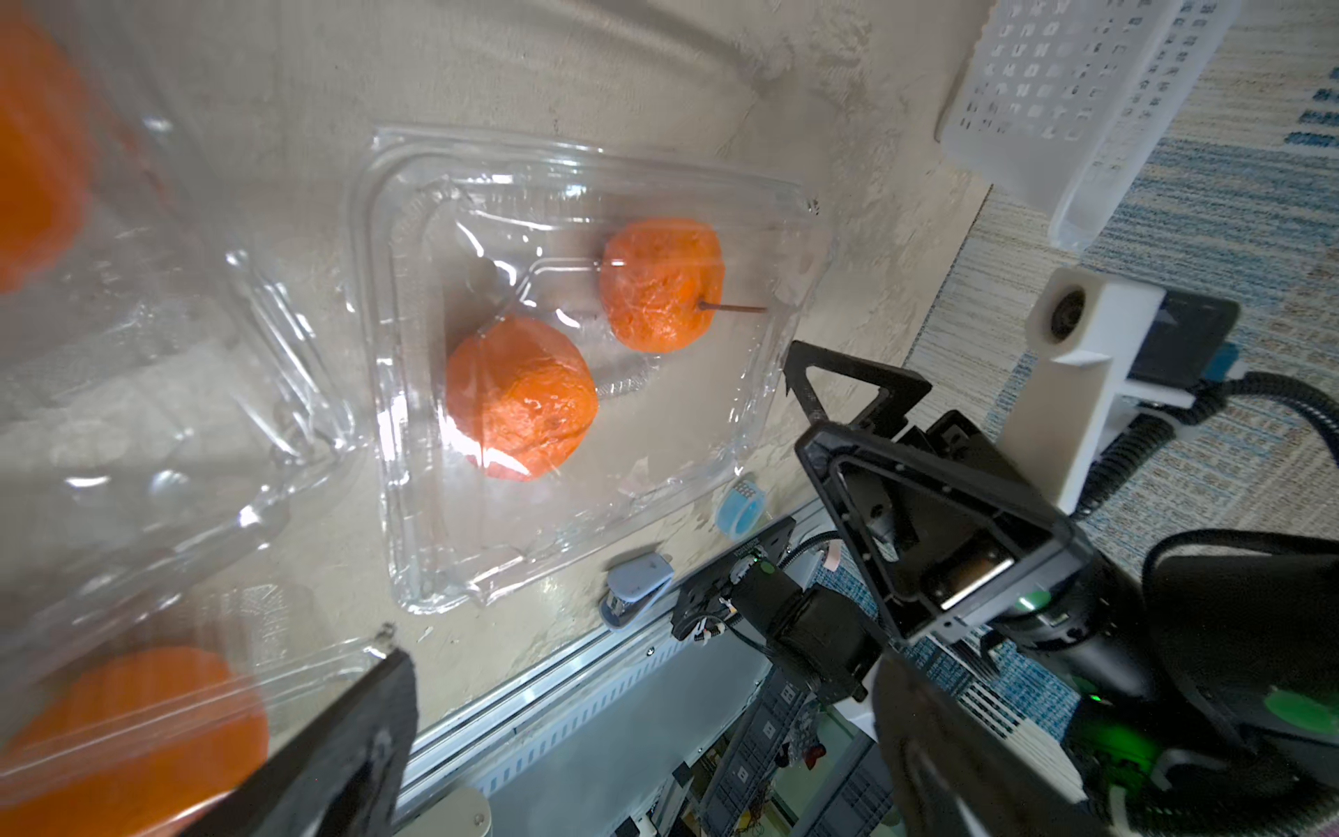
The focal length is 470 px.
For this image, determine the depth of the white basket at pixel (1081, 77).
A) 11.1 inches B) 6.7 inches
A

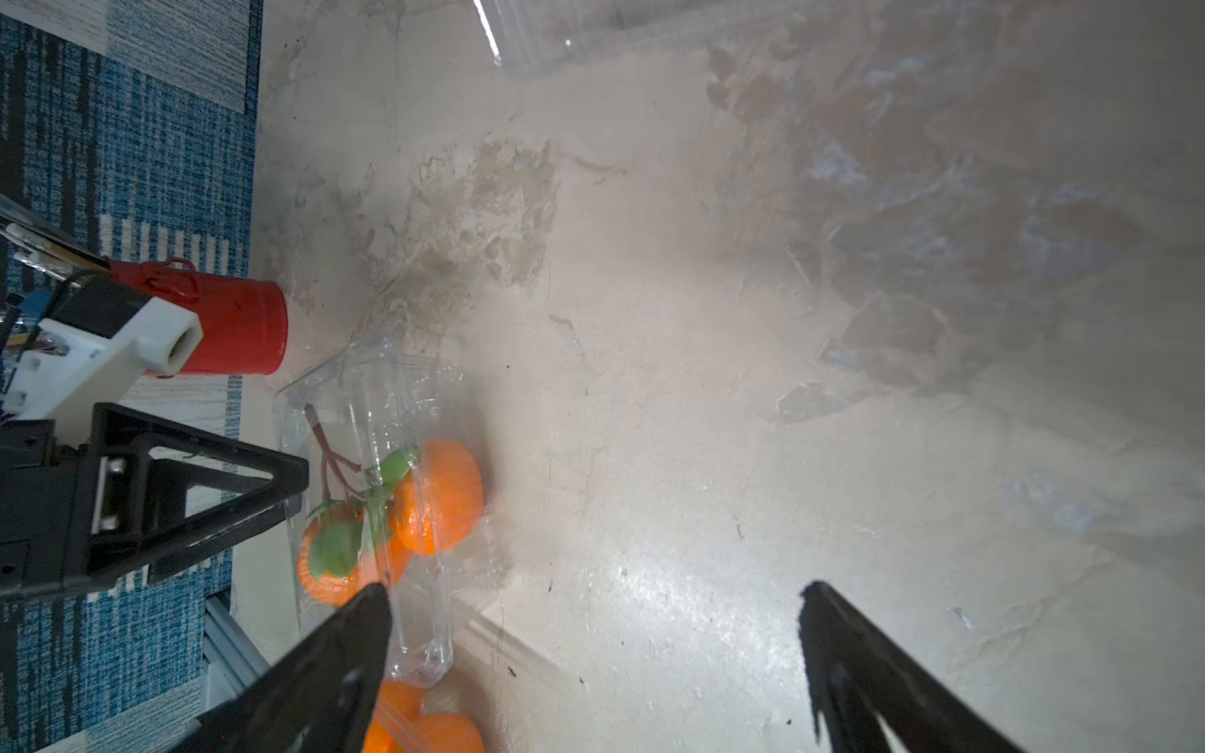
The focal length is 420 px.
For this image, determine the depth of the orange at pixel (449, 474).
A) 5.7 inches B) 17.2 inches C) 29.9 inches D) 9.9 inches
D

